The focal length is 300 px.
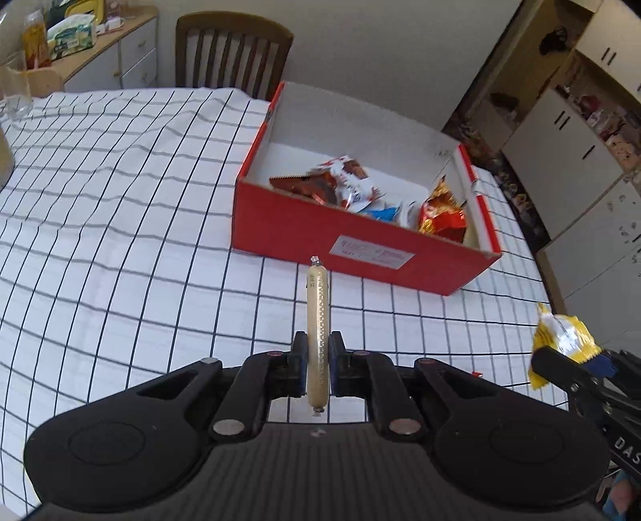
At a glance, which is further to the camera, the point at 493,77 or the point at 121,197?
the point at 493,77

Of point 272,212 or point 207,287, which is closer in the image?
point 272,212

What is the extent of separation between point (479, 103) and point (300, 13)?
2405mm

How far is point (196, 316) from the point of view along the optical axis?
26.7 cm

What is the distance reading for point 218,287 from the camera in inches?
11.34

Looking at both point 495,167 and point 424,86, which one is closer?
point 424,86

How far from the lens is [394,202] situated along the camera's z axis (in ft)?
1.364

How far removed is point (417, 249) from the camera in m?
0.274

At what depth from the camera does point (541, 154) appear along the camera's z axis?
1.675 m

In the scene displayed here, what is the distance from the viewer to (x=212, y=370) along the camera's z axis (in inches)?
3.23

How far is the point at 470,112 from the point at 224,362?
3.188 meters

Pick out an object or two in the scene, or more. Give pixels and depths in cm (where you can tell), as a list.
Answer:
- open red cardboard box (361, 245): 28.1 cm
- checked tablecloth (120, 241): 27.7 cm
- thin tan sausage stick (317, 317)
- tiny red scrap (476, 374)

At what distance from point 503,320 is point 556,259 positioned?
6.001ft

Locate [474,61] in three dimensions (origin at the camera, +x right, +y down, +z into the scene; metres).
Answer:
(0.635, -0.832, 0.874)

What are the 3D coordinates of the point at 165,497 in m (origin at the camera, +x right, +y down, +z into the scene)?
(-0.027, 0.041, 0.037)

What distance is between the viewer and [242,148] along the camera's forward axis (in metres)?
0.396

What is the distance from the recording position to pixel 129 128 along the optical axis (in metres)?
0.361

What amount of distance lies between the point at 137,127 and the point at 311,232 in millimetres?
343
